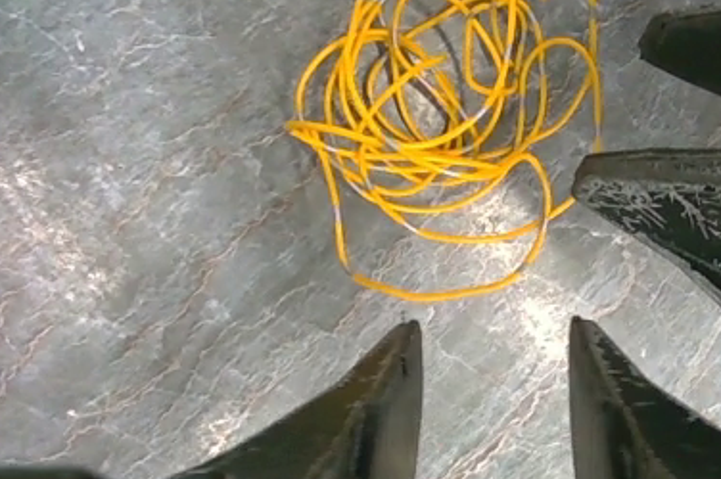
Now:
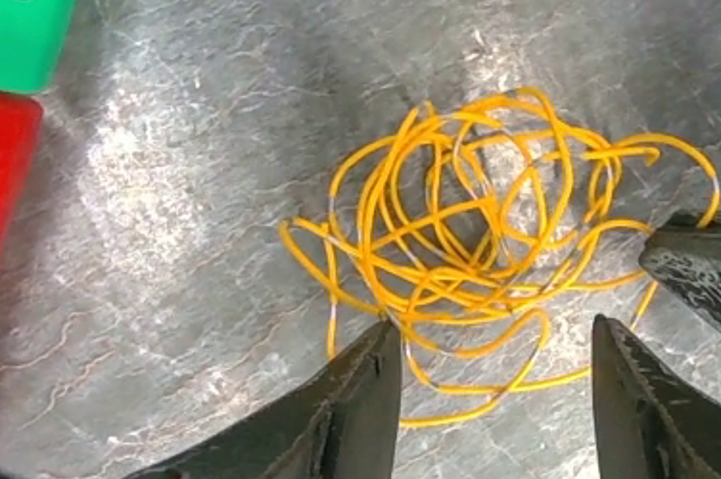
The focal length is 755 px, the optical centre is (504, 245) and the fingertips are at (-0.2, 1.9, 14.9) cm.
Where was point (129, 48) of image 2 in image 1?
[6, 22]
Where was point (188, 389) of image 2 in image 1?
[137, 350]
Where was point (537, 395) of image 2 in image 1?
[478, 299]
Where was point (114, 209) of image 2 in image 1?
[24, 183]
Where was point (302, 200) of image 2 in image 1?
[207, 144]
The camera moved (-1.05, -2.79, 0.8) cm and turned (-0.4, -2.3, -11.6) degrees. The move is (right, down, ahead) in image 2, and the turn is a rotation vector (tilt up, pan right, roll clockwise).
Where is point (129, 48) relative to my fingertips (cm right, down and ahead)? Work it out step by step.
Same point in image 1: (6, 22)
Lens distortion: small
Without the rotation = (6, 22) rotated by (0.4, 2.3, 11.6) degrees = (101, -69)
Shift in y = -69 - 48 = -117 px
Pixels from centre = -69 - 245 = -314 px
Depth = (focal length * move down - pixels from centre * move ahead) / shift = (755 * (-2.79) - (-314) * 0.8) / (-117) = (-2106.45 - (-251.2)) / (-117) = -1855.25 / (-117) = 15.9 cm
Right of the camera = (x - centre x) * depth / focal length = (129 - 504) * 15.9 / 755 = -7.9 cm
Down from the camera = (y - centre y) * depth / focal length = (48 - 245) * 15.9 / 755 = -4.1 cm
From the fingertips = (right, down, depth) - fingertips = (-7.9, -4.1, 15.9) - (-0.2, 1.9, 14.9) = (-7.7, -6.0, 1.0) cm
Between the fingers? no
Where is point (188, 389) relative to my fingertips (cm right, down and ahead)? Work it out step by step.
Same point in image 1: (137, 350)
Lens distortion: small
Without the rotation = (137, 350) rotated by (0.4, 2.3, 11.6) degrees = (161, 271)
Shift in y = 271 - 389 = -118 px
Pixels from centre = 271 - 245 = 26 px
Depth = (focal length * move down - pixels from centre * move ahead) / shift = (755 * (-2.79) - 26 * 0.8) / (-118) = (-2106.45 - 20.8) / (-118) = -2127.25 / (-118) = 18.0 cm
Right of the camera = (x - centre x) * depth / focal length = (188 - 504) * 18.0 / 755 = -7.5 cm
Down from the camera = (y - centre y) * depth / focal length = (389 - 245) * 18.0 / 755 = 3.4 cm
From the fingertips = (right, down, depth) - fingertips = (-7.5, 3.4, 18.0) - (-0.2, 1.9, 14.9) = (-7.3, 1.5, 3.1) cm
Between the fingers? no
